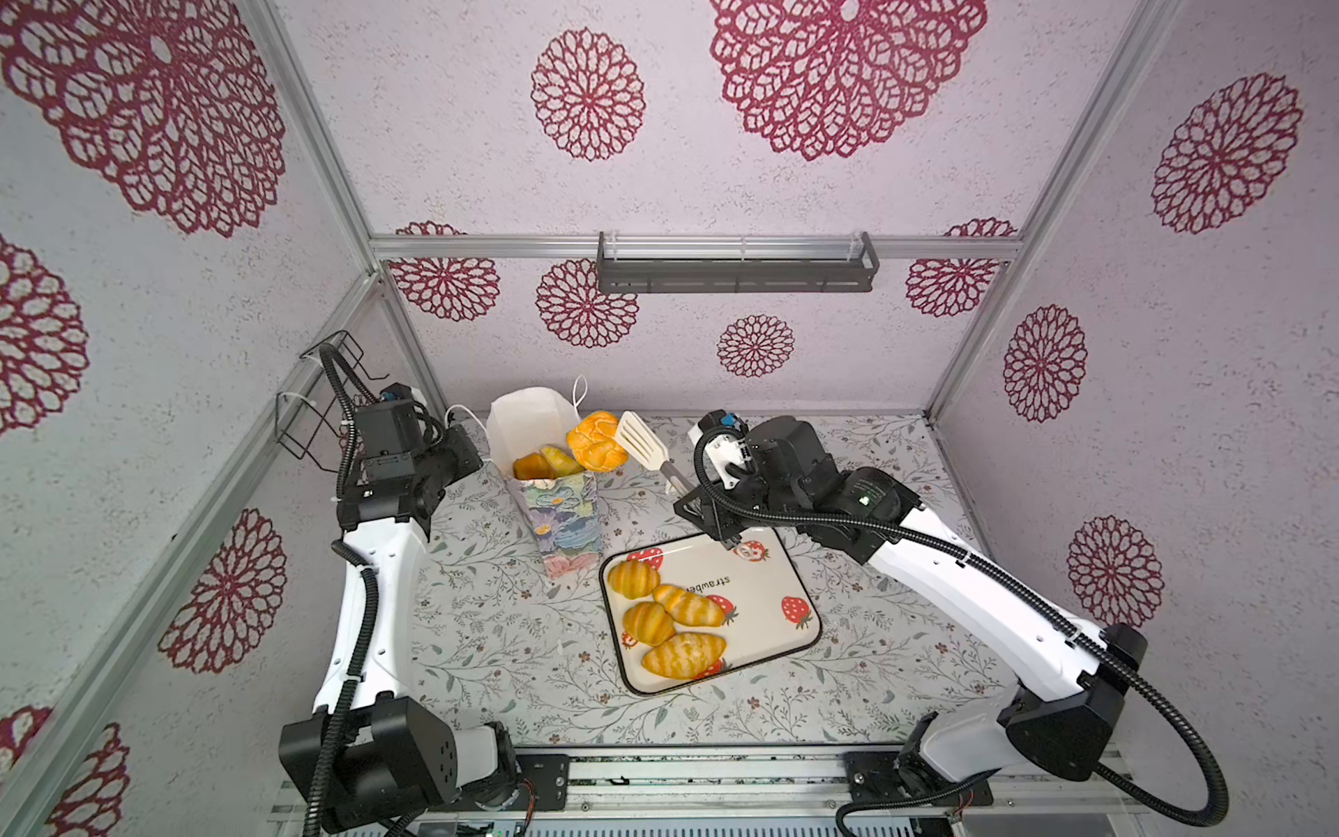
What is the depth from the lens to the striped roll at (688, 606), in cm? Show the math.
Edges: (652, 593), (725, 619)
Real size ≈ 13.5 cm
Size in the image = sqrt((725 - 652)^2 + (619 - 593)^2) = 77 px
Focal length ≈ 520 px
Distance = focal length * real size / size in the image = 520 * 13.5 / 77 = 91.2 cm
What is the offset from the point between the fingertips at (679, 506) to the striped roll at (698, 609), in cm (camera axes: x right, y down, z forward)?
3.7, 19.4, 19.6
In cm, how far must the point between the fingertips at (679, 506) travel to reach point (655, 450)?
8.2
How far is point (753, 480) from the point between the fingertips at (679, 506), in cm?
12.9
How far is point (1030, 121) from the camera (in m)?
0.810
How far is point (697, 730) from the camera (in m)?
0.810
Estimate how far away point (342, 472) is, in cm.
55.9
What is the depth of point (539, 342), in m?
1.127
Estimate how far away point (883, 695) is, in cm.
83.7
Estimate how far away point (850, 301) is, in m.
1.066
